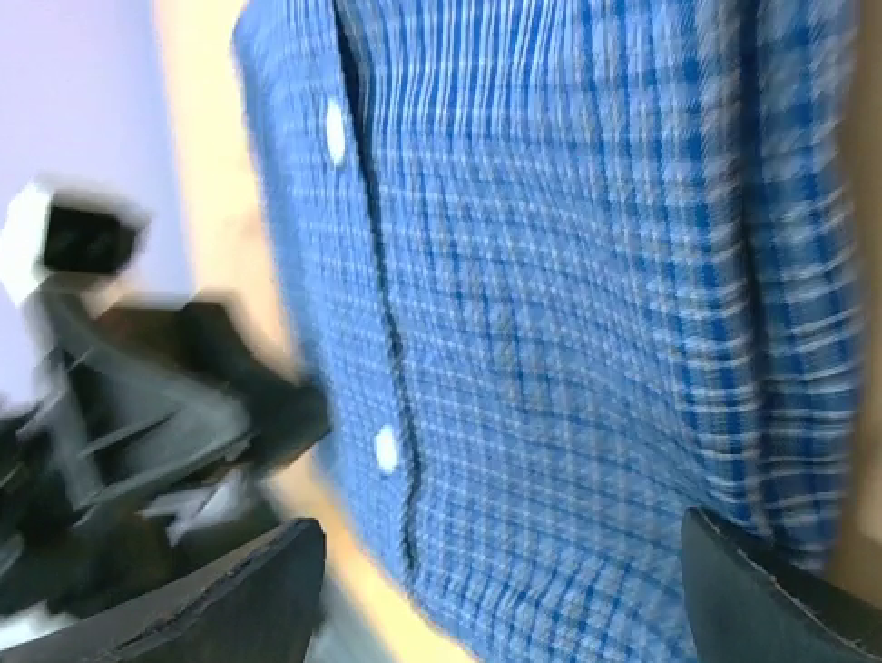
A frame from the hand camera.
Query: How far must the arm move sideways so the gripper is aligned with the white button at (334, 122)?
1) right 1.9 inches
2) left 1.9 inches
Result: 2
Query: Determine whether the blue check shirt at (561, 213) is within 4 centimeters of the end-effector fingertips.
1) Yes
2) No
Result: 2
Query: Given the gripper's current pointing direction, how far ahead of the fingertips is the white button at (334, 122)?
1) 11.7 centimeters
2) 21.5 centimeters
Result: 1
